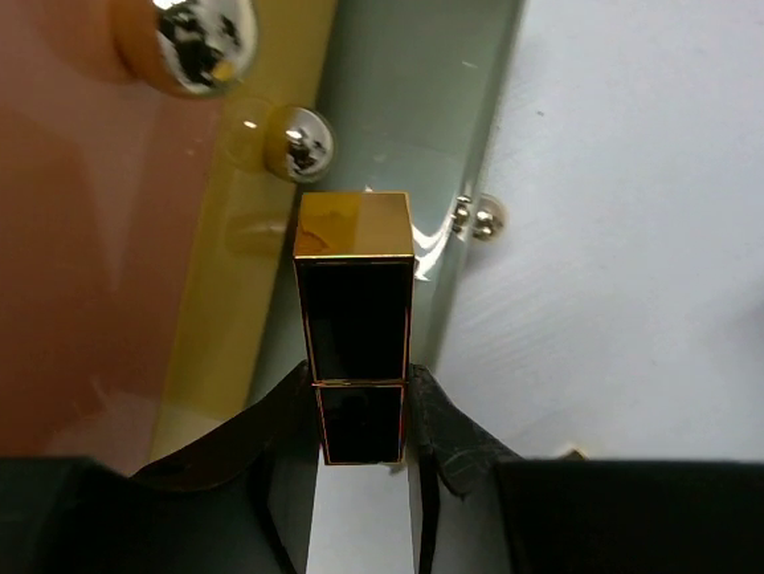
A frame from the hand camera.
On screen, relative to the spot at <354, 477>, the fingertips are higher.
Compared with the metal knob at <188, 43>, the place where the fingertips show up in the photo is lower.
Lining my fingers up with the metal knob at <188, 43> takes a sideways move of 1 in left.
